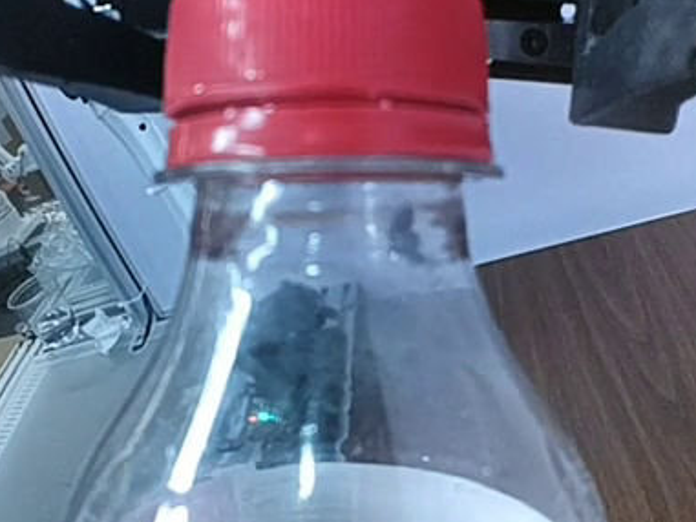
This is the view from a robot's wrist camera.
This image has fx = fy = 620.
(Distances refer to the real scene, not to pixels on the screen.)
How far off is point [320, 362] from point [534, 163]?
They're about 64.3 centimeters apart.
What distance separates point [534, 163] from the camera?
Roughly 65.4 centimeters from the viewpoint.
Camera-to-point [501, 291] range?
About 62.8 centimeters from the camera.
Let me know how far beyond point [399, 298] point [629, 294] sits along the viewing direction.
Just about 49.6 centimeters.
